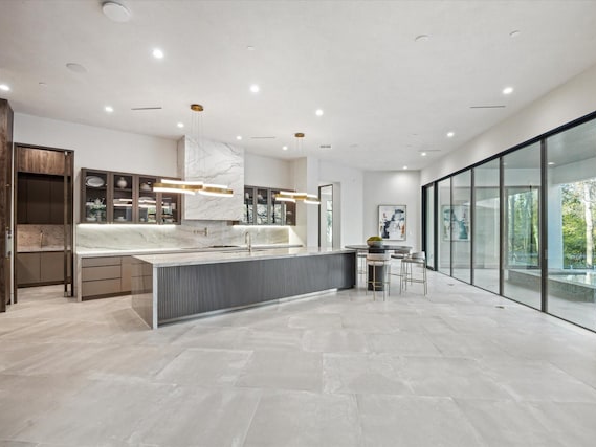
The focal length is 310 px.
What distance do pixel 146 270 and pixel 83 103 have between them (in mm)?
3088

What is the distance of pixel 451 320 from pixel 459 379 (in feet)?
6.30

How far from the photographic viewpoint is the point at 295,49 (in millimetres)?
3523

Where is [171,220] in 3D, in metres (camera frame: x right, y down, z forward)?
(-2.77, -0.07, 6.86)

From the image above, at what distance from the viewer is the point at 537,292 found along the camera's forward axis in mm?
5056

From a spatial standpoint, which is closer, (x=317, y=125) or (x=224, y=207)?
(x=317, y=125)

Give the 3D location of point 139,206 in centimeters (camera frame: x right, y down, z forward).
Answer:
(-328, -35, 651)

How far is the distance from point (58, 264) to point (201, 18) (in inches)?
264

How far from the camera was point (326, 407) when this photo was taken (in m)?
2.27

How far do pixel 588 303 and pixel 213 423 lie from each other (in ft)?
16.3

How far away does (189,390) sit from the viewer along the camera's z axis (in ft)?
8.19

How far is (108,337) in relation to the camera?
3.74 meters

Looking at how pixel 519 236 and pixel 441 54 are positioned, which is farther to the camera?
pixel 519 236

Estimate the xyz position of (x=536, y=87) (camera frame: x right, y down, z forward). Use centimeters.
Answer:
(337, -192, 442)

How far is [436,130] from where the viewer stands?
21.2ft

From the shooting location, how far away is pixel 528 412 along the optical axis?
2218mm

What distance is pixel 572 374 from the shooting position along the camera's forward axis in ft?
9.28

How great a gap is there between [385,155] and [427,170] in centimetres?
215

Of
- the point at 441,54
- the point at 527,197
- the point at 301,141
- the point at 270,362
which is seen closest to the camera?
the point at 270,362

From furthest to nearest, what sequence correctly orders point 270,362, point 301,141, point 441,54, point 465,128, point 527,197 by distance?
point 301,141, point 465,128, point 527,197, point 441,54, point 270,362

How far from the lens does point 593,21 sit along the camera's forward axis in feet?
9.88

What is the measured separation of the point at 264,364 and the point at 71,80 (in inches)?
177

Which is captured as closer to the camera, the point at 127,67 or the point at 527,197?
the point at 127,67
